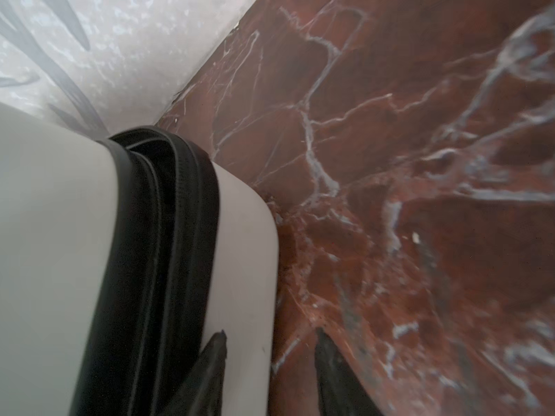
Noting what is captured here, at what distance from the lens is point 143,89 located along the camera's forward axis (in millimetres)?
323

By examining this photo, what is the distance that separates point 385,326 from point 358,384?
8.7cm

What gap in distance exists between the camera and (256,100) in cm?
23.0

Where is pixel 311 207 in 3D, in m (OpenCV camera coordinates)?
(0.025, 0.000, 0.179)

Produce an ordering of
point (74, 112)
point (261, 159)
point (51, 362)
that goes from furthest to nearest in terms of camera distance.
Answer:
point (74, 112) → point (261, 159) → point (51, 362)

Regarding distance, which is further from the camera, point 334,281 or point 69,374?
point 334,281

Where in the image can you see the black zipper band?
(165, 234)

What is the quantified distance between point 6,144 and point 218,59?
25.1 cm

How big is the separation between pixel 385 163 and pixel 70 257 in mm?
168

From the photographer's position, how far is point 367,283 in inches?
5.91

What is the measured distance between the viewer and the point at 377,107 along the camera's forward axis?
16.8 centimetres

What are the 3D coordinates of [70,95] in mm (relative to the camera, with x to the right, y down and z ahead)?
(-268, -137, 293)

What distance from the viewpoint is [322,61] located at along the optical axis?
0.653 feet

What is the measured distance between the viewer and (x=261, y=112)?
0.732ft

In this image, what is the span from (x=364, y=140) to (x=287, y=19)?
0.489 feet

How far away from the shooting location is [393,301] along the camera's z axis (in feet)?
0.47

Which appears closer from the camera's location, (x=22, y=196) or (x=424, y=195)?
(x=22, y=196)

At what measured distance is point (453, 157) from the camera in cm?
14.1
